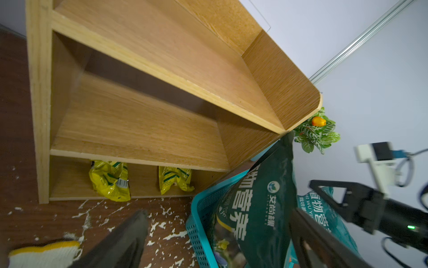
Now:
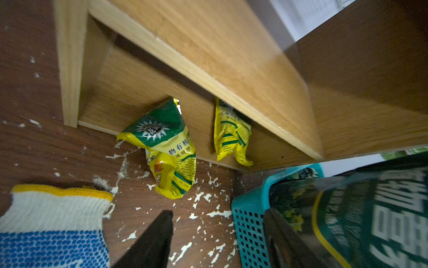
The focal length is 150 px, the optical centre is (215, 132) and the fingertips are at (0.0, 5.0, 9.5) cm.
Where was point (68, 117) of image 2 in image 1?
[42, 197]
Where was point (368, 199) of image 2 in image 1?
[236, 188]
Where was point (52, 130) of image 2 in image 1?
[30, 210]
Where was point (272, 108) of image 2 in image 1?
[169, 154]
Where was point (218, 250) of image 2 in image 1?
[177, 265]
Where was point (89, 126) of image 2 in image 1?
[57, 199]
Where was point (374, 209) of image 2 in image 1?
[236, 193]
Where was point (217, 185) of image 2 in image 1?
[171, 213]
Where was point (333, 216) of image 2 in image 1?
[221, 206]
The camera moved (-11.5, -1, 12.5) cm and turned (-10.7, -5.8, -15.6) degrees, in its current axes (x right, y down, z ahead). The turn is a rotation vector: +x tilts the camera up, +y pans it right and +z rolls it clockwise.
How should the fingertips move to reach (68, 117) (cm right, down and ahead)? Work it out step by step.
Same point in image 1: (42, 197)
Lens distortion: small
With the camera's turn undone = (42, 197) rotated by (10.7, 5.8, 15.6) degrees = (72, 122)
Disparity in y = 122 - 117 = 5 px, too small to triangulate
Depth ≈ 15.2 cm
Right of the camera = (x - centre x) * depth / focal length = (68 - 215) * 15.2 / 150 = -14.9 cm
Down from the camera = (y - centre y) * depth / focal length = (117 - 132) * 15.2 / 150 = -1.5 cm
Offset = (right, down, depth) - fingertips = (-14.9, -1.5, 15.2) - (0.0, 5.0, 9.5) = (-14.9, -6.5, 5.7) cm
Is that point where the fingertips would close? no
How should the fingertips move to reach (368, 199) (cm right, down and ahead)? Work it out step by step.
Same point in image 1: (236, 188)
Lens distortion: small
With the camera's turn undone = (236, 188) rotated by (10.7, 5.8, 15.6) degrees = (238, 164)
Disparity in x = 238 - 368 = -130 px
Pixels from centre = 238 - 215 = 23 px
Depth = (focal length * move right - pixels from centre * move ahead) / disparity = (150 * (-11.5) - 23 * 12.5) / (-130) = (-1725 - 287.5) / (-130) = -2012.5 / (-130) = 15.5 cm
Right of the camera ≈ 15.9 cm
Down from the camera ≈ 6.5 cm
Offset = (right, down, depth) - fingertips = (15.9, 6.5, 15.5) - (0.0, 5.0, 9.5) = (15.9, 1.5, 6.0) cm
Is that point where the fingertips would close? no
